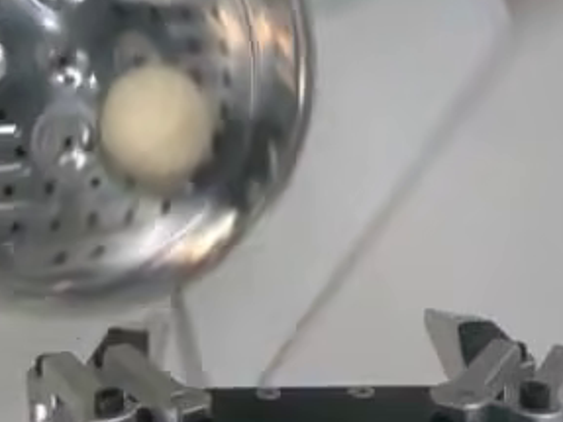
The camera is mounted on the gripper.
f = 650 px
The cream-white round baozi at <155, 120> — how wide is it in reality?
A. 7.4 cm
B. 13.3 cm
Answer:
A
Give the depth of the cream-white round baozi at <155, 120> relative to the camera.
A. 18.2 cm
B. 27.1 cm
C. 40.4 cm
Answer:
C
